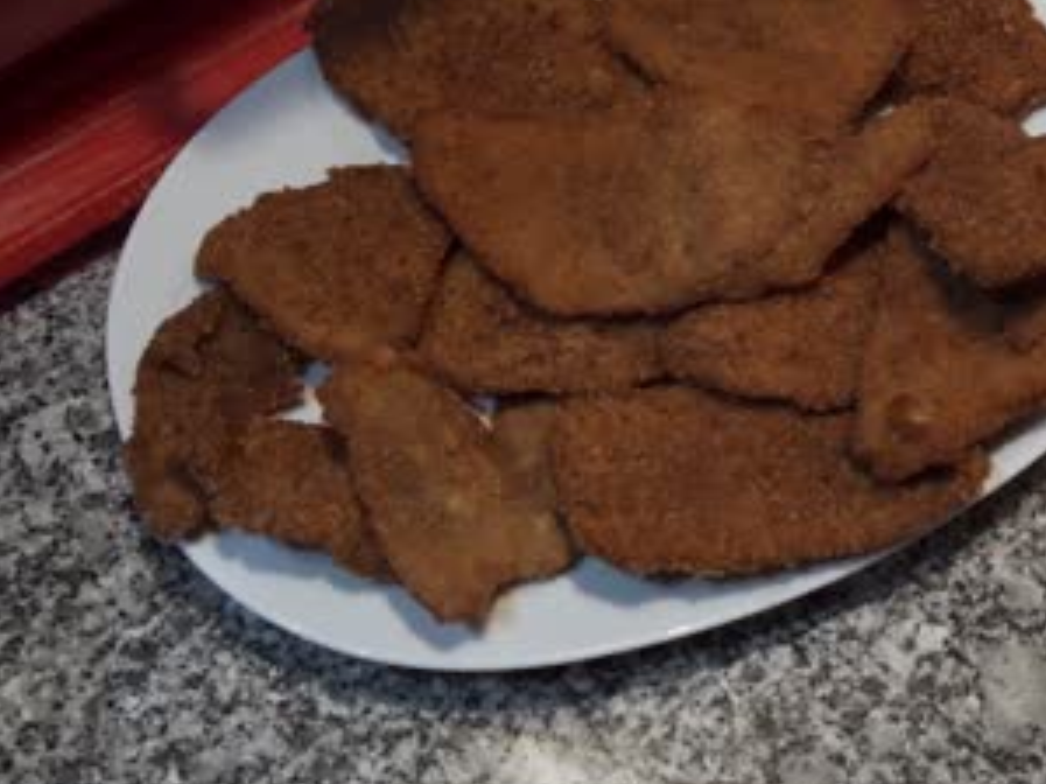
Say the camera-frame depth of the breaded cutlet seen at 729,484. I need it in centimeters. ~76.5 centimeters
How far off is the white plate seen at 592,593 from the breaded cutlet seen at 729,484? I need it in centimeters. ~5.3 centimeters
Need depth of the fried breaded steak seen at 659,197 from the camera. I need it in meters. ~0.796 meters
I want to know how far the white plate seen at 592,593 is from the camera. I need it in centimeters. ~76.3 centimeters
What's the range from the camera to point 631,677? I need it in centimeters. ~78.5 centimeters
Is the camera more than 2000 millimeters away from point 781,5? no
